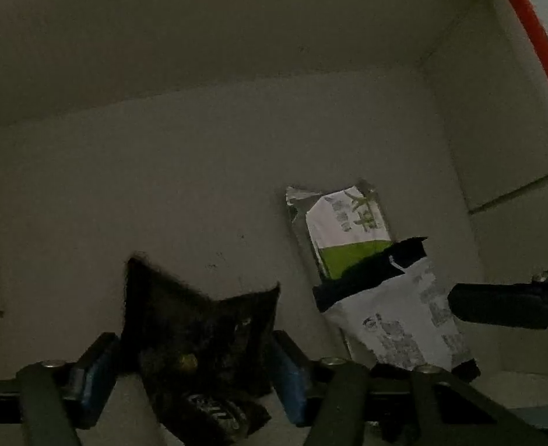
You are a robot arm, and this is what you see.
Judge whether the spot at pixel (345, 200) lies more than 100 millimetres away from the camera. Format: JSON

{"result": true}

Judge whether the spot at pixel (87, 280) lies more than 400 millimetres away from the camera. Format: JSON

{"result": false}

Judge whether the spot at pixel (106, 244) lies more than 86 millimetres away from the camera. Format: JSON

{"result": true}

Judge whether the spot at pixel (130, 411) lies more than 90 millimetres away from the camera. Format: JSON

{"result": true}

